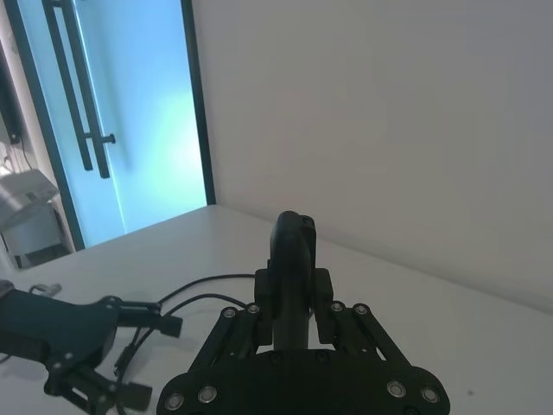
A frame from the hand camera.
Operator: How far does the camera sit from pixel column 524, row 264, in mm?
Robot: 434
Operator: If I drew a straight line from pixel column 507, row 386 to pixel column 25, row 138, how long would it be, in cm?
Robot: 226.2
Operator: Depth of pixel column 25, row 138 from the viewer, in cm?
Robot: 183.9
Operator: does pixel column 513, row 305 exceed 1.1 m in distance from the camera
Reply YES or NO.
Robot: NO
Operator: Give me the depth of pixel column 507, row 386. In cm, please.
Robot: 32.4
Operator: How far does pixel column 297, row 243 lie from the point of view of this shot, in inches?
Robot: 6.0
